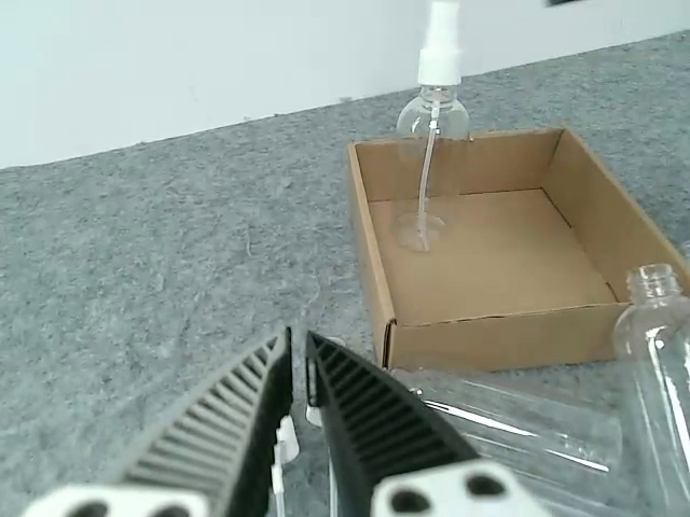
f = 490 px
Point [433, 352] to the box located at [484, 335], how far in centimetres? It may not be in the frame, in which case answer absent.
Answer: roughly 2.8 centimeters
